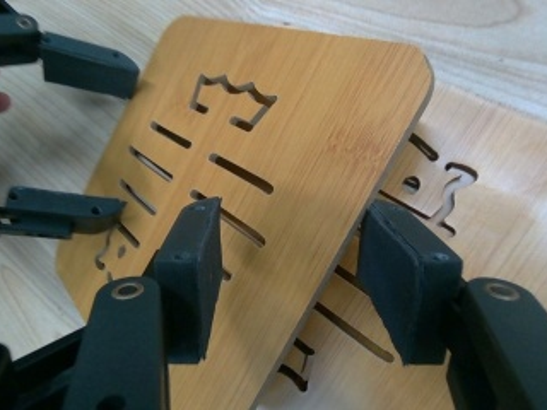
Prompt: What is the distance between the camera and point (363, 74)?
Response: Roughly 9.6cm.

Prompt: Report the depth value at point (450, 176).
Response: It's 12.2cm away.

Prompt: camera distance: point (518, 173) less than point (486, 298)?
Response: No.

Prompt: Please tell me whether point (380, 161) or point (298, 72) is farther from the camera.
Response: Point (298, 72) is deeper.

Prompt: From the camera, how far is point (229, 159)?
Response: I'd say 12.3cm.

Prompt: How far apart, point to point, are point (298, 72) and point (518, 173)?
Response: I'd say 7.4cm.

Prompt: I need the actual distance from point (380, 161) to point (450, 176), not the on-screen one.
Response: They're about 4.5cm apart.

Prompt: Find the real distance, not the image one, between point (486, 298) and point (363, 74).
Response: I get 6.0cm.

